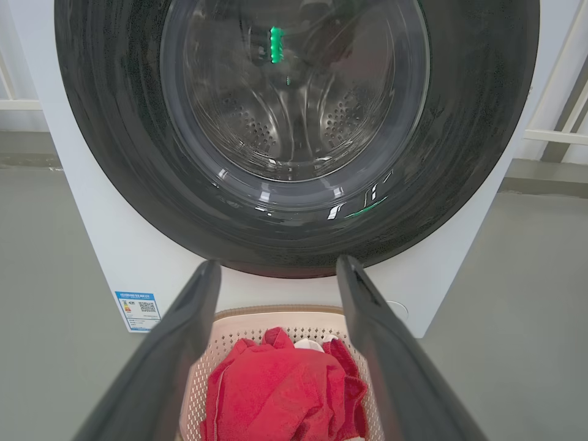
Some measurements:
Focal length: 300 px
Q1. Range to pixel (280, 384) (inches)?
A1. 15.1

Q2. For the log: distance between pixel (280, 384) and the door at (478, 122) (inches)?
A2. 15.0

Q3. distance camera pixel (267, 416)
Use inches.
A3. 14.3

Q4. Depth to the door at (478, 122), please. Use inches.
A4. 12.0

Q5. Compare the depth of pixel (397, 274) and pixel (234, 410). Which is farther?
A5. pixel (397, 274)

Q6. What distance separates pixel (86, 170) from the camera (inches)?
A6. 13.9

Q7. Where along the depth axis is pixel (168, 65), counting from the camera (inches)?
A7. 12.0

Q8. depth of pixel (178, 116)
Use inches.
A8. 13.4

